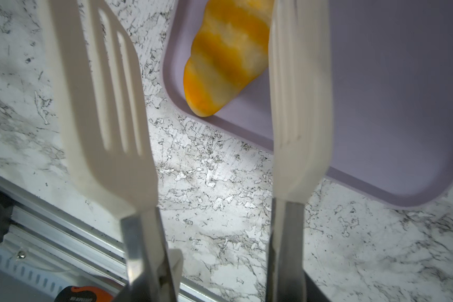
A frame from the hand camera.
> How far to the side of the end effector does the orange-handled screwdriver near (81, 299) lie, in inches? Format: JSON Positive means right.
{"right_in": -6.8}
> For the fingertips to meet the lilac tray near (386, 95), what sideways, vertical and forward/back shift is required, in inches? Format: JSON Use signs: + is right and up and forward.
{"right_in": 5.5, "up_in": 2.4, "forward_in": 3.7}
> Estimate the distance from the fingertips to the striped roll near (228, 54). Report lengths in inches. Format: JSON
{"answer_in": 4.7}
